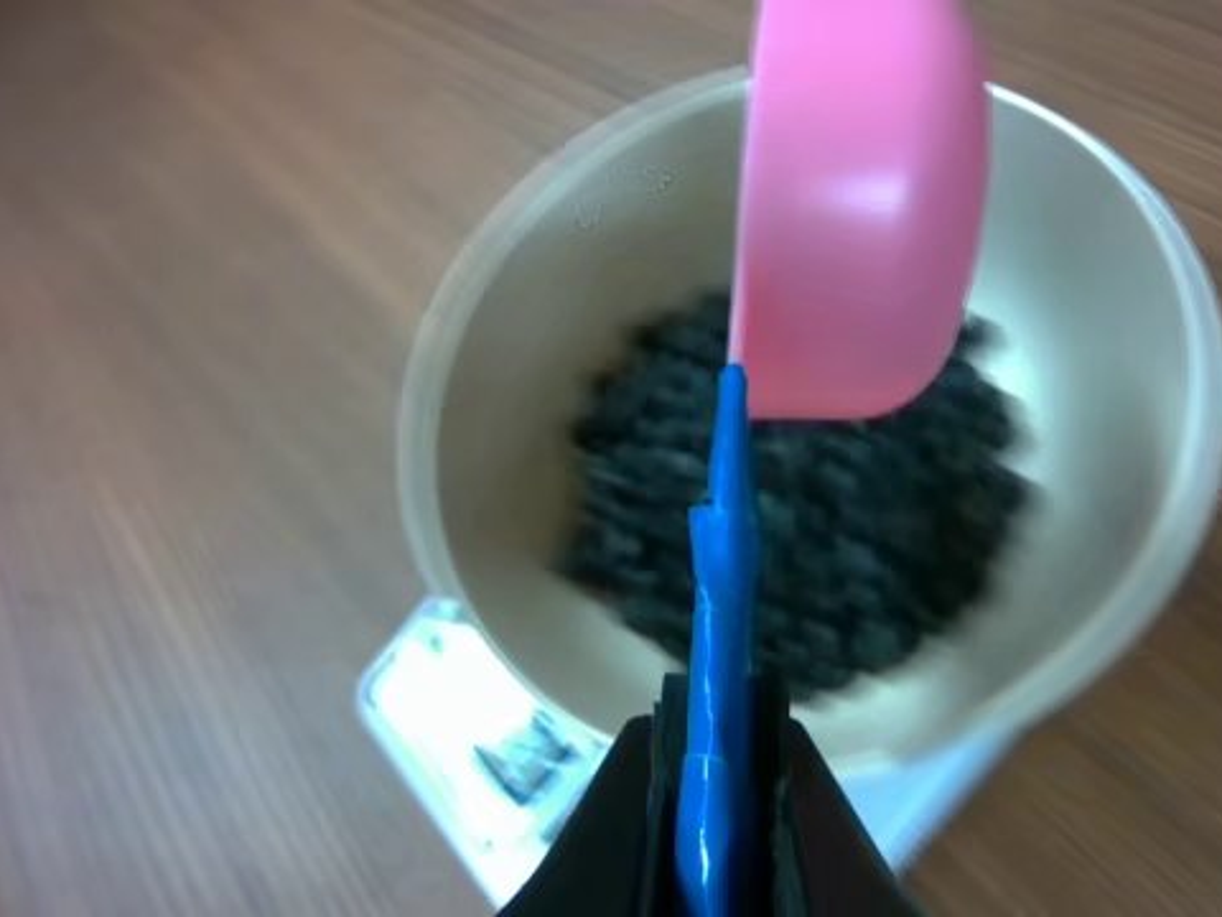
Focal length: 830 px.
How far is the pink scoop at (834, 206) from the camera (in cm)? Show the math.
True size ≈ 3.2 cm
Opposite edges: (742, 201), (981, 216)
Size in the image = sqrt((981 - 742)^2 + (216 - 201)^2) = 239 px
Distance from the camera = focal length * true size / size in the image = 830 * 3.2 / 239 = 11.1 cm
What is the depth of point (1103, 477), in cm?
18.6
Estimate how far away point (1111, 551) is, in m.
0.165
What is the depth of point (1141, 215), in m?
0.165
